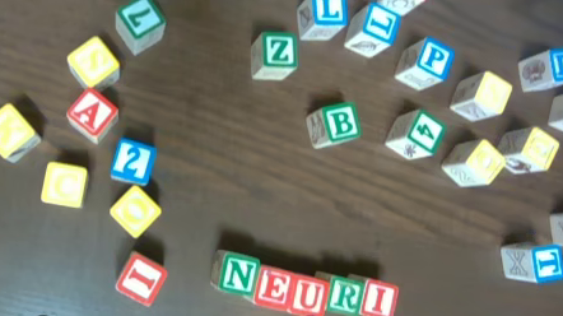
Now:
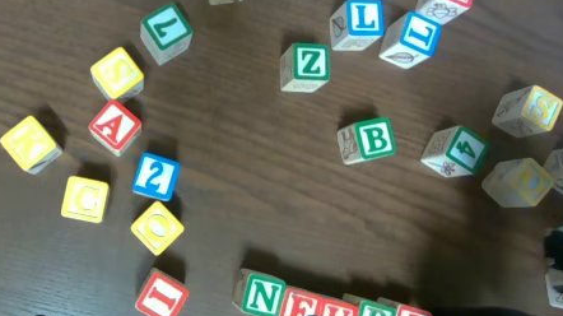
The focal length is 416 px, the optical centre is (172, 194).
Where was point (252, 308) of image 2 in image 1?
[229, 287]
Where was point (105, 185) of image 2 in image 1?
[83, 170]
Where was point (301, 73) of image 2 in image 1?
[270, 61]
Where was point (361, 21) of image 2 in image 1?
[326, 11]
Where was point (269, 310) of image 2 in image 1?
[245, 287]
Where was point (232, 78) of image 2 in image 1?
[205, 67]
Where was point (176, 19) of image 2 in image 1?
[149, 10]
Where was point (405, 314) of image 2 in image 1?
[373, 288]
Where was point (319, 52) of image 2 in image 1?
[287, 41]
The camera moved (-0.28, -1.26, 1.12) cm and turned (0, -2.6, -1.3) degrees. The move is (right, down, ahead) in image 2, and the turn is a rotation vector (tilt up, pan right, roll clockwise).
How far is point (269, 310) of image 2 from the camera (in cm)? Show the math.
Same point in image 1: (245, 287)
Lens distortion: small
Corrected for the turn = (245, 287) rotated by (0, 2.6, 1.3) degrees = (262, 290)
Disparity in y = 290 - 310 = -20 px
Pixels from centre = 290 - 194 = 96 px
Depth = (focal length × move down - pixels from centre × move ahead) / disparity = (416 × (-1.26) - 96 × 1.12) / (-20) = (-524.16 - 107.52) / (-20) = -631.68 / (-20) = 31.6 cm
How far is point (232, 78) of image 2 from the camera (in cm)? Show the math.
Same point in image 1: (205, 67)
Lens distortion: small
Corrected for the turn = (205, 67) rotated by (0, 2.6, 1.3) degrees = (227, 67)
Disparity in y = 67 - 78 = -11 px
Pixels from centre = 67 - 194 = -127 px
Depth = (focal length × move down - pixels from centre × move ahead) / disparity = (416 × (-1.26) - (-127) × 1.12) / (-11) = (-524.16 - (-142.24)) / (-11) = -381.92 / (-11) = 34.7 cm
